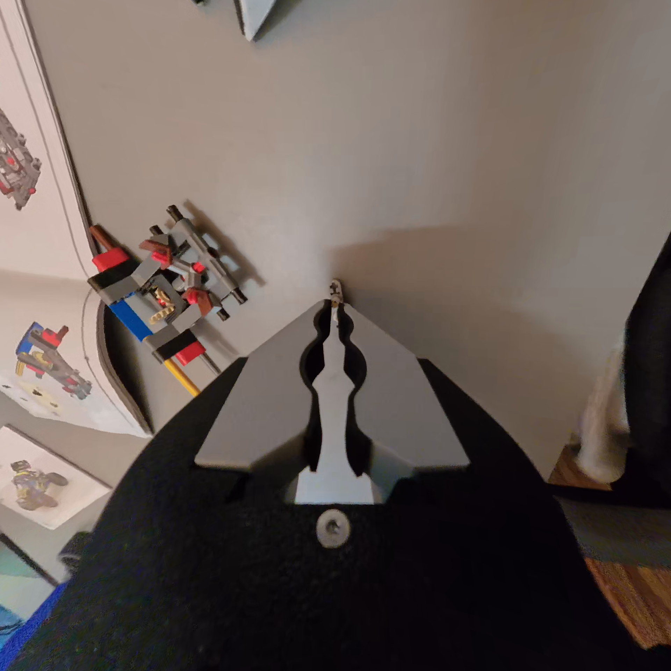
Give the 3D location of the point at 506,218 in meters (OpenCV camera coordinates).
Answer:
(0.080, -0.055, 0.132)

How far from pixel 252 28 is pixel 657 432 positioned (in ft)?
0.962

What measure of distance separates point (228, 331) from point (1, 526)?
43.8 centimetres

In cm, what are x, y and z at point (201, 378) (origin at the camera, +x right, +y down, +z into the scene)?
(-9.5, 3.0, 19.9)

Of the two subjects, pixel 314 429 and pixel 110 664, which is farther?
pixel 314 429

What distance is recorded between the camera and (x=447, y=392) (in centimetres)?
8.4

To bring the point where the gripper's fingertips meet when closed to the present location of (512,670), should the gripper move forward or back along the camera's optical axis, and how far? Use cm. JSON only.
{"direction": "back", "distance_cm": 11.6}

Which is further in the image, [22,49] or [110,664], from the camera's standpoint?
[22,49]

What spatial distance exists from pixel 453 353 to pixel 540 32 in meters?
0.138

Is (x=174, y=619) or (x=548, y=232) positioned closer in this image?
(x=174, y=619)

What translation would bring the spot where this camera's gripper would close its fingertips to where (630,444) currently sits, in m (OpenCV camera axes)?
(0.262, 0.111, 0.097)

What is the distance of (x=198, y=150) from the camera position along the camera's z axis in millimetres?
131

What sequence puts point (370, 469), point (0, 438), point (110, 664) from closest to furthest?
point (110, 664), point (370, 469), point (0, 438)

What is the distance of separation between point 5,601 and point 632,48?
0.945 metres

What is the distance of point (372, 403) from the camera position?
0.262ft

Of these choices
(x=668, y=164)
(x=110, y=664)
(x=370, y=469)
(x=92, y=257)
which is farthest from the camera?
(x=92, y=257)

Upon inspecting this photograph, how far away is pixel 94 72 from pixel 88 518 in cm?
40.3

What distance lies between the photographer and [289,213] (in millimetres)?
141

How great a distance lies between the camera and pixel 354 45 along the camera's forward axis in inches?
4.30

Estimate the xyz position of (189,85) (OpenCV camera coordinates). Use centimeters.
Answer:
(-6.2, -10.6, 11.9)

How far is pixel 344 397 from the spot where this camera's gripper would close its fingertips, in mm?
71

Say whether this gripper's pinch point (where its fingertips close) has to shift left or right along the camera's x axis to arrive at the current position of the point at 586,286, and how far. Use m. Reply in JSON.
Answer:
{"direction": "right", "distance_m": 0.128}

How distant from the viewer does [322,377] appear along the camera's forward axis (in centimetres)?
18.8

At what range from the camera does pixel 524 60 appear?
10.6 centimetres

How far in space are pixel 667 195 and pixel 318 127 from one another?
15.4 cm

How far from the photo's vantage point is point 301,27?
0.108 meters

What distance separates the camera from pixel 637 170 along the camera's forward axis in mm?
119
